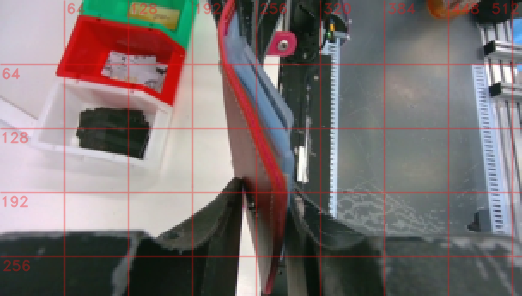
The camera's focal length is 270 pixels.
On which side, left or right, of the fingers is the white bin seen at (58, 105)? Left
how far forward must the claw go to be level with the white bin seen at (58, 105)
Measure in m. 0.250 metres
